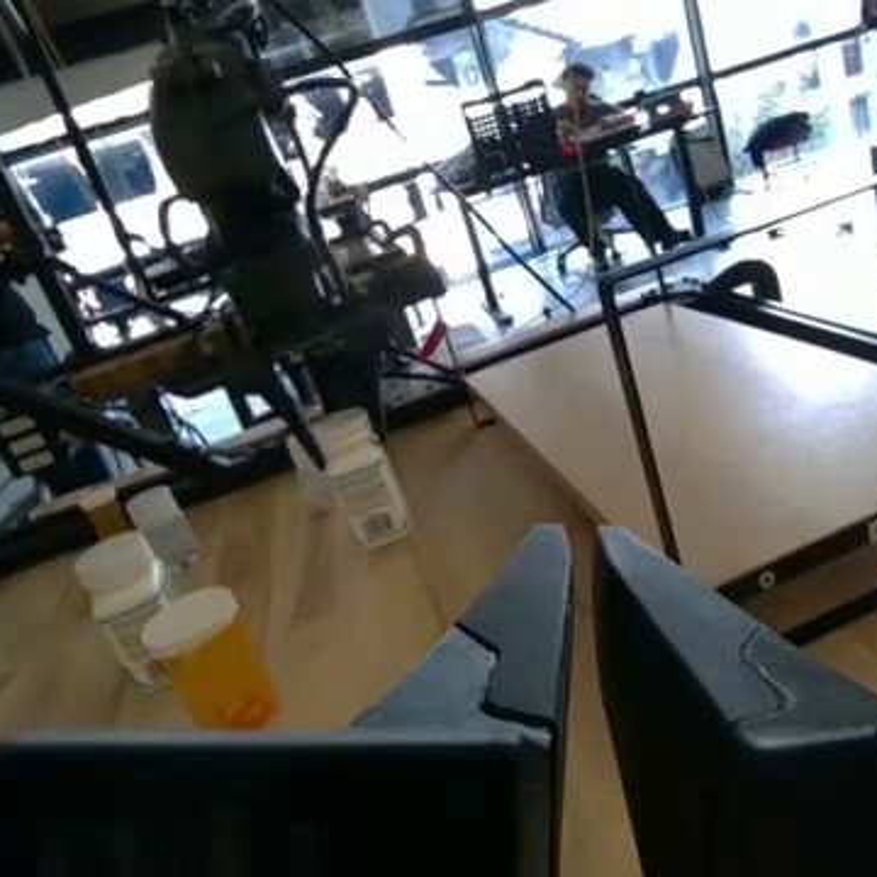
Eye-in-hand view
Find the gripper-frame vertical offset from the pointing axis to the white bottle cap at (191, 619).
15.7 cm down
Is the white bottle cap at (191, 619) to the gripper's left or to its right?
left
